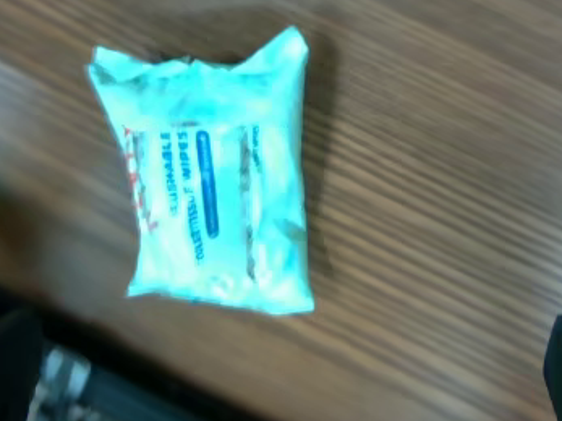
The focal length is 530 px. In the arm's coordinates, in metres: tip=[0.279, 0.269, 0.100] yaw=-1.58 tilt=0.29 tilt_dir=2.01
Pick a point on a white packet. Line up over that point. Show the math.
White packet: pixel (206, 117)
Where the gripper would land: (378, 78)
Offset right in the picture ~ -0.054 m
Offset up in the picture ~ -0.007 m
Picture right, in the arm's axes = (cos(yaw), sin(yaw)) = (cos(-1.58), sin(-1.58)) = (-0.009, -1.000)
Picture up, in the arm's axes = (-sin(yaw), cos(yaw)) = (1.000, -0.009)
Move = offset right * picture right + offset up * picture up = -0.054 * (-0.009, -1.000) + (-0.007) * (1.000, -0.009) = (-0.007, 0.054) m
Goal = tip + move = (0.279, 0.269) + (-0.007, 0.054) = (0.272, 0.323) m
Length of the move = sqrt((-0.007)**2 + 0.054**2) = 0.054 m
Lined up to begin with (within 0.02 m)? 0.054 >= 0.02, so no
